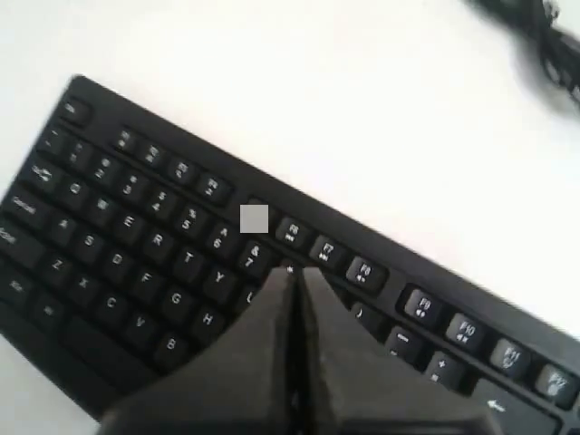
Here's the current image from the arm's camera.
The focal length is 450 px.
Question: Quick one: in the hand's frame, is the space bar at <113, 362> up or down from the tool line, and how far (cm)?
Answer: Down 8.1 cm

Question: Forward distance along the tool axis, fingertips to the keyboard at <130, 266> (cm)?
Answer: 10.3 cm

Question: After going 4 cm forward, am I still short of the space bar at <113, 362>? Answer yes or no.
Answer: Yes

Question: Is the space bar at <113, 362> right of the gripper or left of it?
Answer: Left

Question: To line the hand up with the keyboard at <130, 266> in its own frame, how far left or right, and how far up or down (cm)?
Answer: Left 8.2 cm; down 3.9 cm

